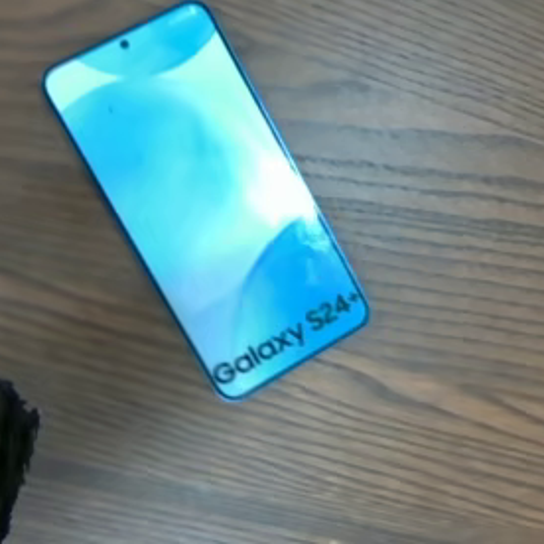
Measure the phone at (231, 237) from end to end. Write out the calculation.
Real size ~ 15.9 cm
Edge pixels: (118, 34), (300, 362)
Apparent size = sqrt((300 - 118)**2 + (362 - 34)**2) = 375 px
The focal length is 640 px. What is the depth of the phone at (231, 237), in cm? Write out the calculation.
Depth = focal length * real size / apparent size = 640 * 15.9 / 375 = 27.1 cm
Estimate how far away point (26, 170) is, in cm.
26.6
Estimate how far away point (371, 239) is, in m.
0.29
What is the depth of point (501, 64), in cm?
30.6
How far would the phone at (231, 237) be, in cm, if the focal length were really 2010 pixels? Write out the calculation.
Depth = focal length * real size / apparent size = 2010 * 15.9 / 375 = 85.2 cm
